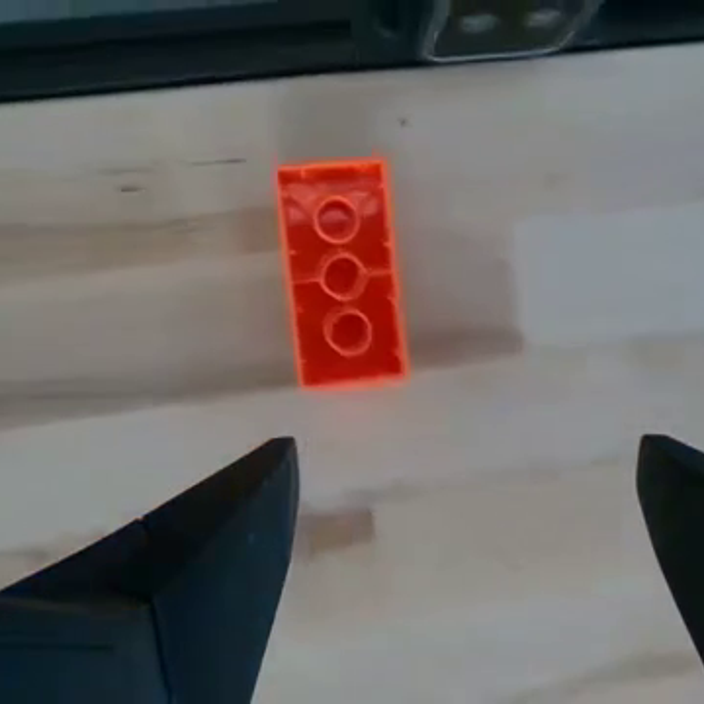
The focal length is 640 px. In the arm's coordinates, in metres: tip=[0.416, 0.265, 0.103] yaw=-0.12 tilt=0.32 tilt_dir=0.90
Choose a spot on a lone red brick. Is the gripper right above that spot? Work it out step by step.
Lone red brick: at (343, 276)
Going straight down, the gripper lands at: (393, 383)
Error right in the picture ~ -0.017 m
Error up in the picture ~ 0.034 m
Picture right, in the arm's axes = (cos(yaw), sin(yaw)) = (cos(-0.12), sin(-0.12)) = (0.993, -0.120)
Picture up, in the arm's axes = (-sin(yaw), cos(yaw)) = (0.120, 0.993)
Move = error right * picture right + error up * picture up = -0.017 * (0.993, -0.120) + 0.034 * (0.120, 0.993) = (-0.013, 0.036) m
New position = tip + move = (0.416, 0.265) + (-0.013, 0.036) = (0.403, 0.301) m
Length of the move = sqrt((-0.013)**2 + 0.036**2) = 0.038 m
Lined up (within 0.02 m)? 0.038 >= 0.02, so no
